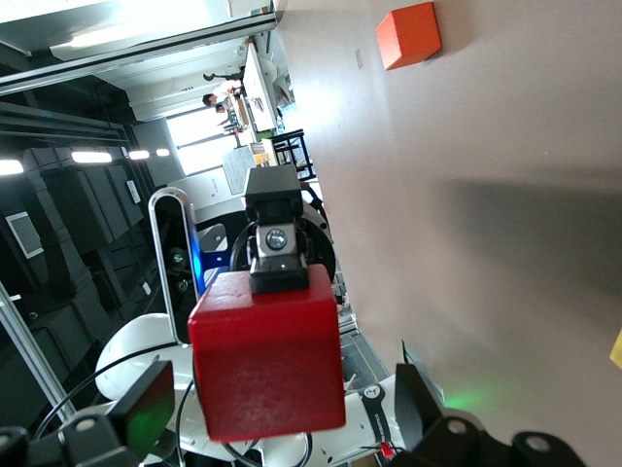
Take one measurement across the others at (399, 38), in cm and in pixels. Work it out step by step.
True size ≈ 6.8 cm
Opposite edges: (378, 43), (438, 29)
Size in pixels = √((438 − 378)² + (43 − 29)²) = 62 px
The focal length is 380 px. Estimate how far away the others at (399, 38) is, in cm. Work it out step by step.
Distance from the camera = focal length × true size ÷ size in pixels = 380 × 6.8 ÷ 62 = 41.7 cm
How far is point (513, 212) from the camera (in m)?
0.370
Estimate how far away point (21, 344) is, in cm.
128.2
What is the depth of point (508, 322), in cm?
43.4
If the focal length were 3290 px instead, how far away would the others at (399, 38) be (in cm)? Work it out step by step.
Distance from the camera = focal length × true size ÷ size in pixels = 3290 × 6.8 ÷ 62 = 360.8 cm
